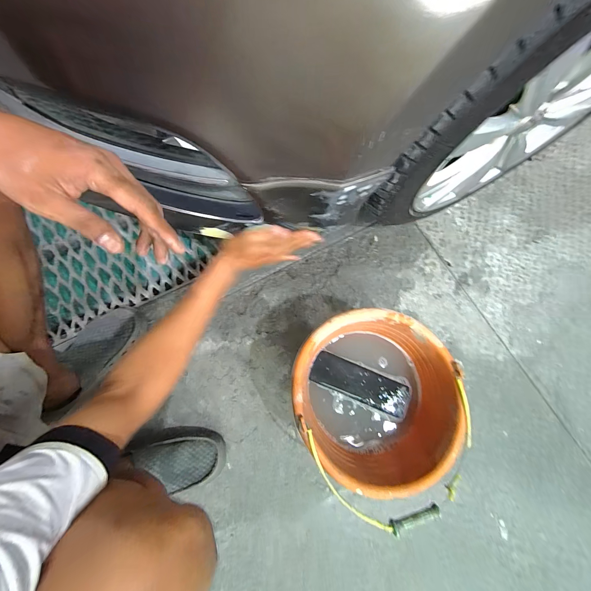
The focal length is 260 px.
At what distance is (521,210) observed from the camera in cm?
73.2

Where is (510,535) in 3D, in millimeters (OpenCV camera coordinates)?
(428, 479, 509)

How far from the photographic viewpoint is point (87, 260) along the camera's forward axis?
0.640 metres

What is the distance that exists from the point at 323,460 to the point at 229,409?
10.54 inches

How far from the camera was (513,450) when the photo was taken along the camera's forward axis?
1.823ft

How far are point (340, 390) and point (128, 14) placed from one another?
537 mm

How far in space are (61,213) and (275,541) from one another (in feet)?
2.139

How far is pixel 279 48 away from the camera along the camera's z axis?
0.716 ft

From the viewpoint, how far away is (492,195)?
0.751 meters

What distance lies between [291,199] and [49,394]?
544 mm

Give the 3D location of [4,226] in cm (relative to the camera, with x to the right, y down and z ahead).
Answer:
(-34.7, -8.3, 30.5)

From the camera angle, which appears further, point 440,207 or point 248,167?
point 440,207

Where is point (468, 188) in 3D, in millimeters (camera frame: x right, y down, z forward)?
(434, -268, 639)

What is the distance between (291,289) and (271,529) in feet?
1.657

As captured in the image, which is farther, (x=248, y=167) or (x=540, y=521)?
(x=540, y=521)

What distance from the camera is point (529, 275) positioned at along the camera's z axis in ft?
2.199

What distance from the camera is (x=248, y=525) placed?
0.515 meters

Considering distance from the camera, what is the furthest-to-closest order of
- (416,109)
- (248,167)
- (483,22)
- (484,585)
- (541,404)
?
1. (541,404)
2. (484,585)
3. (248,167)
4. (416,109)
5. (483,22)

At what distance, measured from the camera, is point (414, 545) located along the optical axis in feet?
1.652

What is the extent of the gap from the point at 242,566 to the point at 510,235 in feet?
3.316

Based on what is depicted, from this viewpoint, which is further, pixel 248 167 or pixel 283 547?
pixel 283 547

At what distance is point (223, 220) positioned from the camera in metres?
0.440

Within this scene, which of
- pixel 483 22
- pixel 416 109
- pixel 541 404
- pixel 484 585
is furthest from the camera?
pixel 541 404
